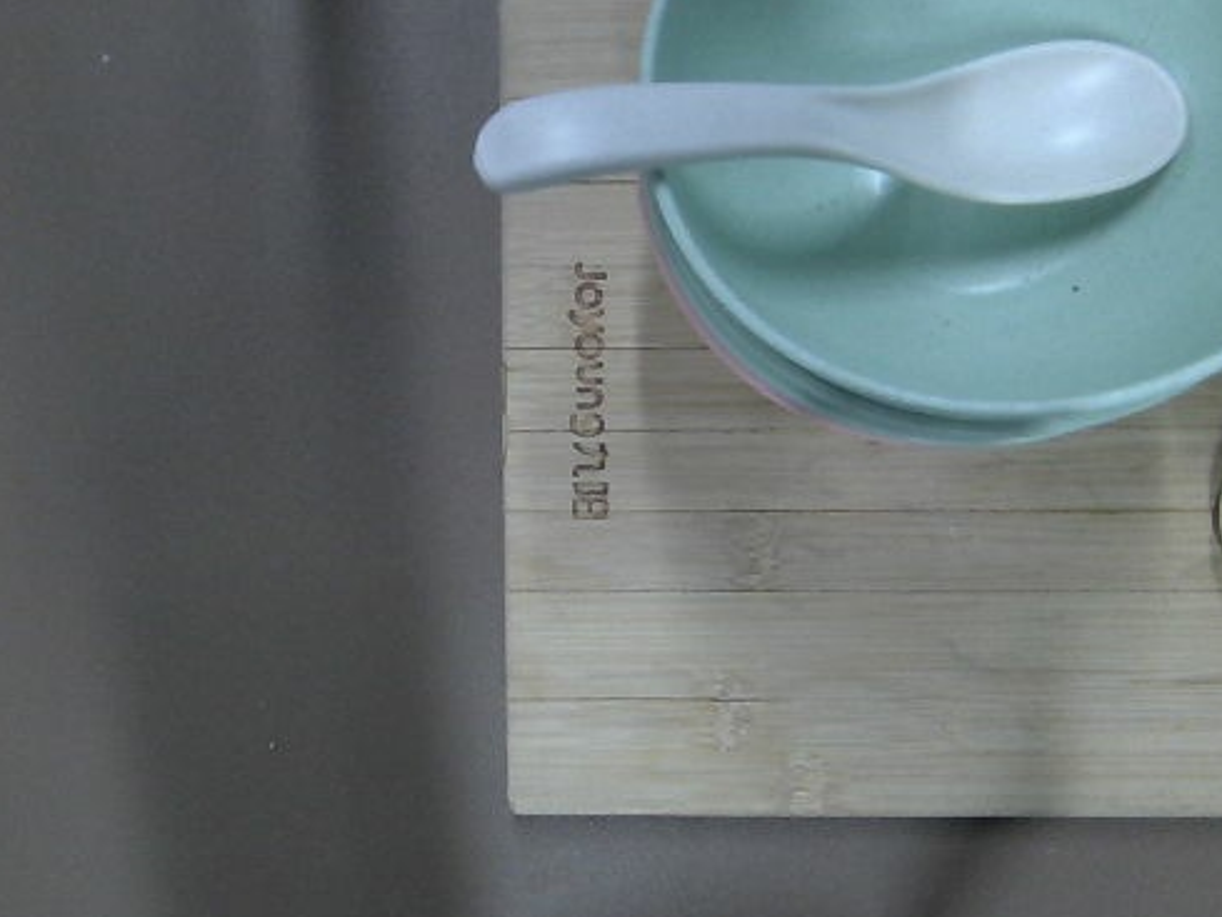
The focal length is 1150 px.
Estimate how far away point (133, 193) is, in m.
0.335
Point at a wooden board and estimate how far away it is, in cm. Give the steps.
Pixel: (810, 620)
Edges: (506, 497), (1215, 497)
Size in pixels = 1215 - 506 = 709 px
Actual size: about 19.7 cm
Depth = focal length * actual size / size in pixels = 1150 * 19.7 / 709 = 32.0 cm
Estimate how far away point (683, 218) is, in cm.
22.5
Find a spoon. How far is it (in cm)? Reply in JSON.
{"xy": [1055, 121], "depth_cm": 24.7}
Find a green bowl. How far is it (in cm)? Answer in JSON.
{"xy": [933, 303], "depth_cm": 26.0}
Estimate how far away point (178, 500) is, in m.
0.341
